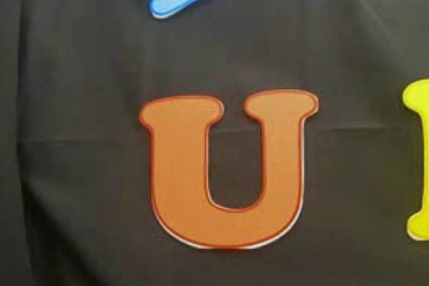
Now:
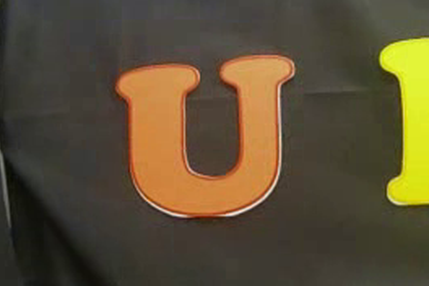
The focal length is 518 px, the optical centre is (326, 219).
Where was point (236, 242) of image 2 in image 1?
[257, 274]
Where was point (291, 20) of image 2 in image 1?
[316, 55]
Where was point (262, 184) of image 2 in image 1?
[284, 217]
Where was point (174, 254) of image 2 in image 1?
[194, 284]
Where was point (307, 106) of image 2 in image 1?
[330, 141]
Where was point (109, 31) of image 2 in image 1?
[133, 59]
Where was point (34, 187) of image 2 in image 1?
[53, 213]
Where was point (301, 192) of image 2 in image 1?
[322, 226]
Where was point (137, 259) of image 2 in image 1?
out of view
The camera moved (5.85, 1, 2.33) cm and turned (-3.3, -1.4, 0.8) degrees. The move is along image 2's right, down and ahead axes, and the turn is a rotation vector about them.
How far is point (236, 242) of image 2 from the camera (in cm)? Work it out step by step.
Match in image 1: (257, 274)
Lens distortion: too large to triangulate
Depth by eye ≈ 84.3 cm
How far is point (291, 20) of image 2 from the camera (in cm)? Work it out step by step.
Match in image 1: (316, 55)
Lens distortion: too large to triangulate
Depth by eye ≈ 81.4 cm
